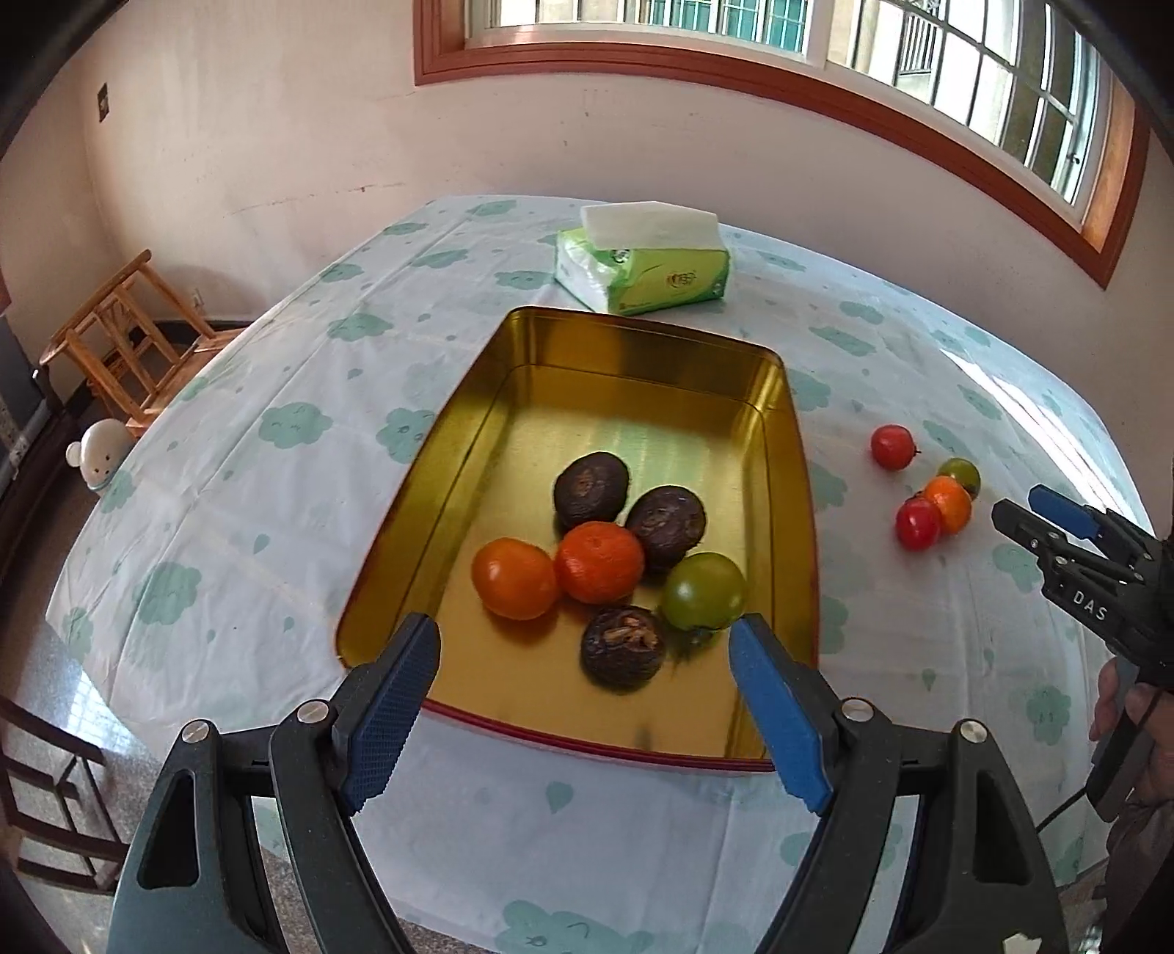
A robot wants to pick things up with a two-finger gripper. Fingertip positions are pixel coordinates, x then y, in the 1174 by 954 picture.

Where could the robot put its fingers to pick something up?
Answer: [[863, 458], [916, 459]]

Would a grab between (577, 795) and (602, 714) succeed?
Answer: Yes

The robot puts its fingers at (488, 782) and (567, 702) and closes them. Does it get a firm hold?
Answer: Yes

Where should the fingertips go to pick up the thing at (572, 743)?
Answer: [[594, 789], [608, 724]]

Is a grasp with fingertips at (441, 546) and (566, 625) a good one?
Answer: No

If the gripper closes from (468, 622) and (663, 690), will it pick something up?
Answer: No

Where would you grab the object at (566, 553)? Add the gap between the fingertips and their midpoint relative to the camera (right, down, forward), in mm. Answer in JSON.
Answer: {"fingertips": [[531, 529], [683, 619]], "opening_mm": 85, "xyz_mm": [9, 34, 208]}

